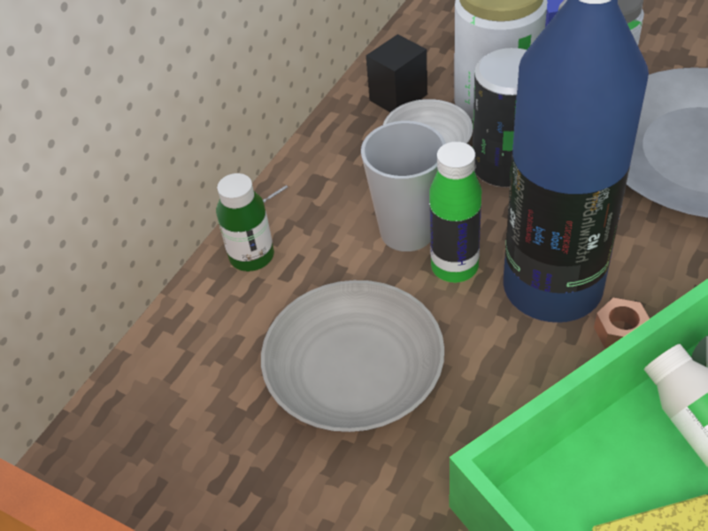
What's the camera depth reading for the bowl located at (352, 356), in centimeters? Digits only. 76.6
What's the camera depth reading for the block located at (396, 73), in centimeters? Digits only. 92.9
What's the camera depth reading for the bottle located at (243, 224), in centimeters? Digits only. 79.5
What's the camera depth reading for the cup located at (402, 194), in centimeters? Digits only. 77.5
What's the camera depth reading for the surface at (505, 28), in centimeters? Digits only. 85.1
What's the camera depth reading for the surface at (634, 519), in centimeters? Digits only. 62.6
For this image, determine the depth of the surface at (57, 25). Answer in centimeters. Digits only. 96.9
